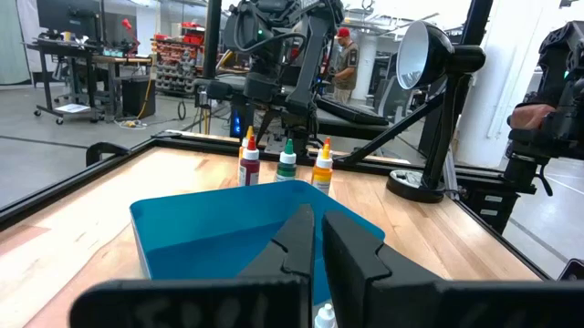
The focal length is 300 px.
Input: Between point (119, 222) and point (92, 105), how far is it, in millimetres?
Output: 3785
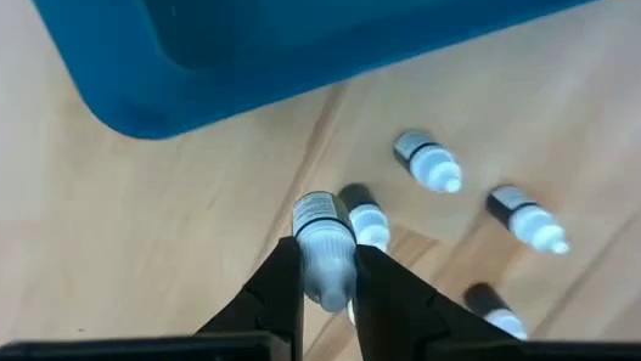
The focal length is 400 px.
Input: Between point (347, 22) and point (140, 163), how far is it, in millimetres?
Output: 115
